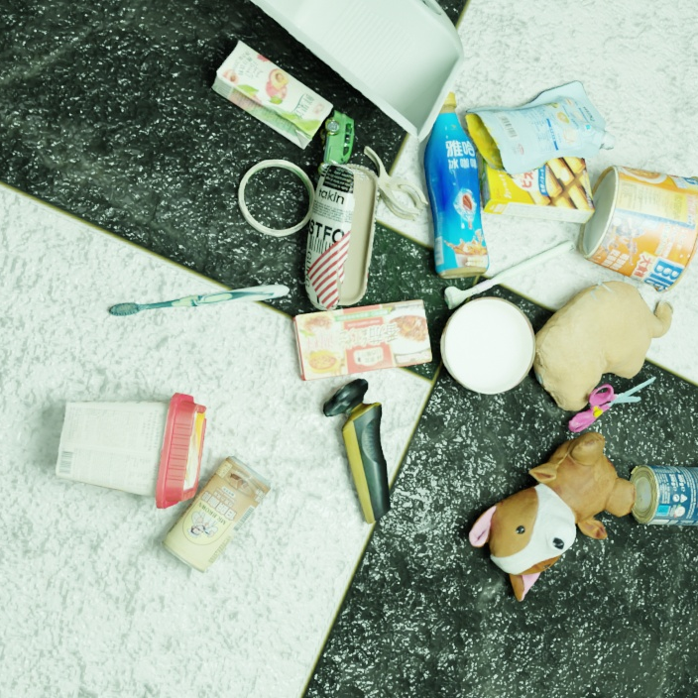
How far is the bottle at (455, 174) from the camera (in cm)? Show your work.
Edge pixels: (448, 95), (468, 277)
True span across the view ≈ 21.8 cm
Span in the image = √((468 - 448)² + (277 - 95)²) = 183 px
Focal length ≈ 910 px
Distance from the camera = focal length × true span / span in the image = 910 × 21.8 / 183 = 108.4 cm
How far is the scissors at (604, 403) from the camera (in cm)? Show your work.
Edge pixels: (568, 423), (655, 378)
True span across the view ≈ 12.2 cm
Span in the image = √((655 - 568)² + (423 - 378)²) = 98 px
Distance from the camera = focal length × true span / span in the image = 910 × 12.2 / 98 = 113.3 cm
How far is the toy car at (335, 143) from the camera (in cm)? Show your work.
Edge pixels: (340, 111), (335, 164)
True span across the view ≈ 6.1 cm
Span in the image = √((340 - 335)² + (164 - 111)²) = 53 px
Distance from the camera = focal length × true span / span in the image = 910 × 6.1 / 53 = 104.7 cm
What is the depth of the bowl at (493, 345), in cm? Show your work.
Edge pixels: (487, 296), (487, 394)
True span across the view ≈ 11.7 cm
Span in the image = 394 - 296 = 98 px
Distance from the camera = focal length × true span / span in the image = 910 × 11.7 / 98 = 108.6 cm
